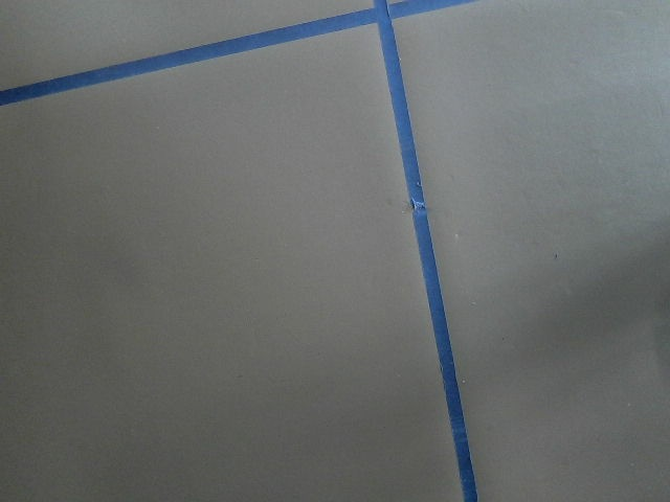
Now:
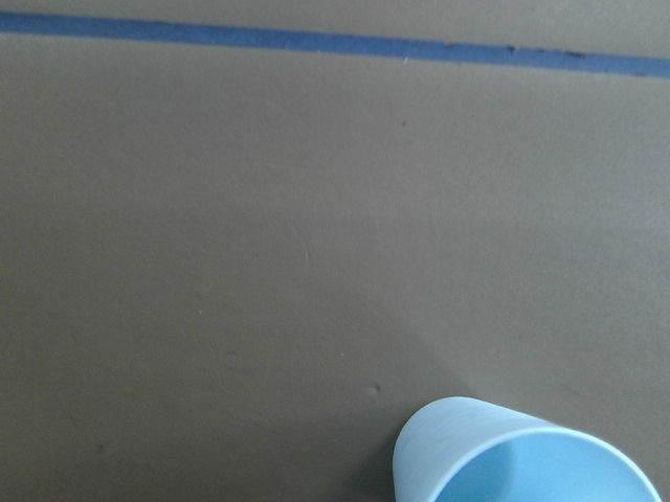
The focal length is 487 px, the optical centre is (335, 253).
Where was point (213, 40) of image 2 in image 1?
out of view
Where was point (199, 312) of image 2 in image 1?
[598, 161]
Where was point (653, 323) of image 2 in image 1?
out of view
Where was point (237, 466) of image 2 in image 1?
[642, 250]
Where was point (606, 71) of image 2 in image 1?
out of view
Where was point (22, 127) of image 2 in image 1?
[457, 70]
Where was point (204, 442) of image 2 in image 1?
[619, 240]
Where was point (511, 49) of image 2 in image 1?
out of view
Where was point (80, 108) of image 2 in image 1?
[491, 48]
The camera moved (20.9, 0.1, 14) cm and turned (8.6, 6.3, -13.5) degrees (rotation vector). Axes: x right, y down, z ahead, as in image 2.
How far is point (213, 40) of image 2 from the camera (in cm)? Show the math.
Match in image 1: out of view, so can't triangulate
Depth ≈ 22.8 cm
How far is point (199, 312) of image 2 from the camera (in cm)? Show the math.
Match in image 1: (598, 161)
Lens distortion: small
Corrected for the turn = (598, 161) rotated by (-8.6, -6.3, 13.5) degrees = (536, 291)
Disparity in x = 536 - 199 = 337 px
Pixels from centre = 536 - 335 = 201 px
Depth = (focal length · move right - pixels from centre · move ahead) / disparity = (487 · 20.9 - 201 · 14) / 337 = (10178.3 - 2814) / 337 = 7364.3 / 337 = 21.9 cm
